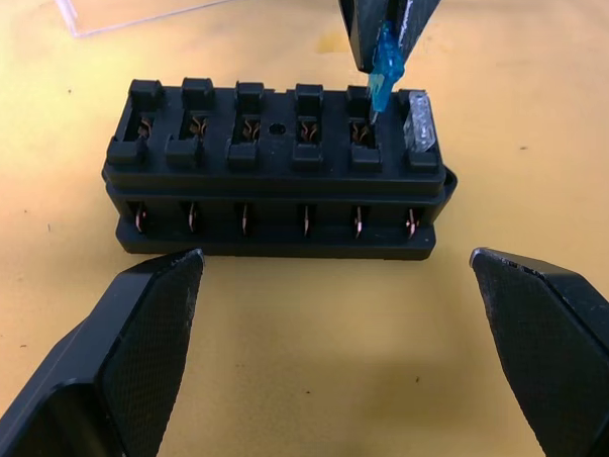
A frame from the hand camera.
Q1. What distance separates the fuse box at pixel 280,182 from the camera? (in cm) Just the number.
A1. 10.2

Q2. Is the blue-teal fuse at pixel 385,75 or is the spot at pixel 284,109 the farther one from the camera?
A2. spot at pixel 284,109

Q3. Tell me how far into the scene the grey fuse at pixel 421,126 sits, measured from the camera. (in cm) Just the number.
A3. 10.6

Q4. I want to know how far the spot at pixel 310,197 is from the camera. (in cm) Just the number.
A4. 10.6

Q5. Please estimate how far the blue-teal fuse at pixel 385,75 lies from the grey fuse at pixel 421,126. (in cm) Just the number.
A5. 2.2

